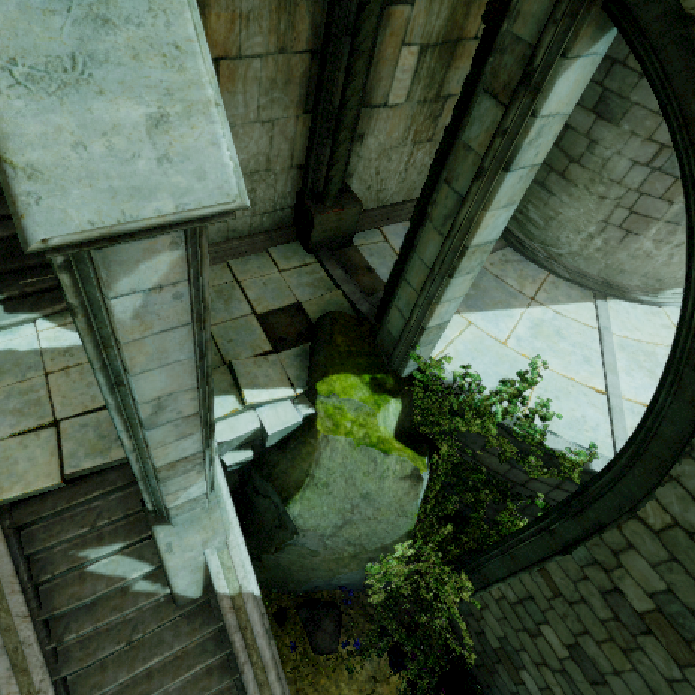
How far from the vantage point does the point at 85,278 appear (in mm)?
2605

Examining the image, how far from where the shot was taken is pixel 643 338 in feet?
30.9

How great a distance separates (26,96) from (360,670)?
9.29 meters

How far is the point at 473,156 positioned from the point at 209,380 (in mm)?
3408

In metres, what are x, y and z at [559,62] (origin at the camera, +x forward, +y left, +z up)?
(3.99, -1.73, 2.36)

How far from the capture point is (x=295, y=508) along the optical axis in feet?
24.3

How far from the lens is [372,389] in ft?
24.1

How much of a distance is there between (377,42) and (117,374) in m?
6.27

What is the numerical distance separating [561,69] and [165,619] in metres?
7.62

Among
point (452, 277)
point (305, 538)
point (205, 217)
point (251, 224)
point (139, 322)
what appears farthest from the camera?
point (251, 224)

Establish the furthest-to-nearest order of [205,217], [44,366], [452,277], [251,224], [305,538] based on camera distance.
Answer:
[251,224] → [305,538] → [44,366] → [452,277] → [205,217]

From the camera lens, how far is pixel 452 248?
5665mm

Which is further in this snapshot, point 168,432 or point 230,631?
point 230,631

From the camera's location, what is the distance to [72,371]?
6562 millimetres

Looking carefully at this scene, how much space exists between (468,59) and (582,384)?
5817mm

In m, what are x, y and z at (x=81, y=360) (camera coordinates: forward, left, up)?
(6.66, 3.90, -0.19)

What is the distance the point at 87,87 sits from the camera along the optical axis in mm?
1716

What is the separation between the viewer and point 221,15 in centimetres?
550

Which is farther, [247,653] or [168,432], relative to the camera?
[247,653]

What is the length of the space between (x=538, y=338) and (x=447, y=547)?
3969mm

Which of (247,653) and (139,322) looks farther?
(247,653)

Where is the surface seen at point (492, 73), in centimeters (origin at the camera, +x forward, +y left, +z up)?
(436, -131, 251)

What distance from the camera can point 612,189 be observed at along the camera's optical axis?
28.6 feet
